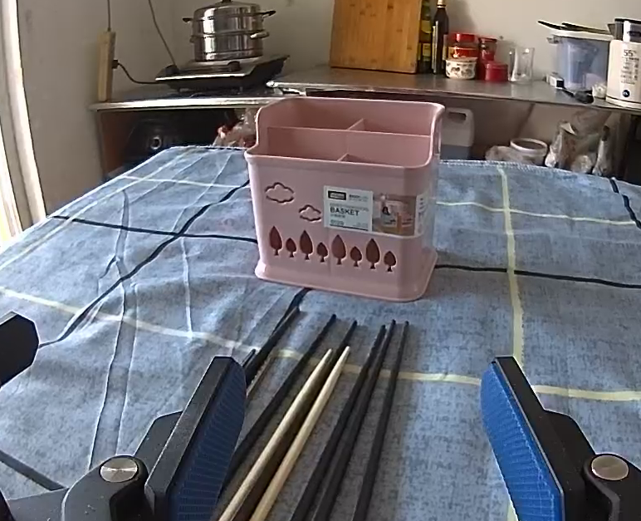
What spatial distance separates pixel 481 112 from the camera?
1.614 meters

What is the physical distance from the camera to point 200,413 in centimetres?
9.6

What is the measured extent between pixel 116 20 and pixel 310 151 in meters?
1.491

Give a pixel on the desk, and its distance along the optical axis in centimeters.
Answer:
(612,264), 41.7 centimeters

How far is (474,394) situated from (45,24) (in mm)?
1548

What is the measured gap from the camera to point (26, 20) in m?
1.188

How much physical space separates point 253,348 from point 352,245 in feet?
0.366

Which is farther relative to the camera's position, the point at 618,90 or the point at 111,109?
the point at 111,109

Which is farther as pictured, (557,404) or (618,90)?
(618,90)

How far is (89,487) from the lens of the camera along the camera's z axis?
2.89 inches

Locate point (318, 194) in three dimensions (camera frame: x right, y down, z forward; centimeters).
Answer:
(-0.2, -4.9, 38.3)

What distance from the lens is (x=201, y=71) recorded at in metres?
1.438

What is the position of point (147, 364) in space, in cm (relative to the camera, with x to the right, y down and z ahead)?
(-11.8, 7.1, 32.9)

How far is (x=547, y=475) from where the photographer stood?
7.7 centimetres

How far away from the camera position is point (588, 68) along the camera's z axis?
1.288m

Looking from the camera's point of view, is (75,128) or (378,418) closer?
(378,418)

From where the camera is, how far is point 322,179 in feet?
1.229

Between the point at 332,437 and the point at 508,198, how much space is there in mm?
424
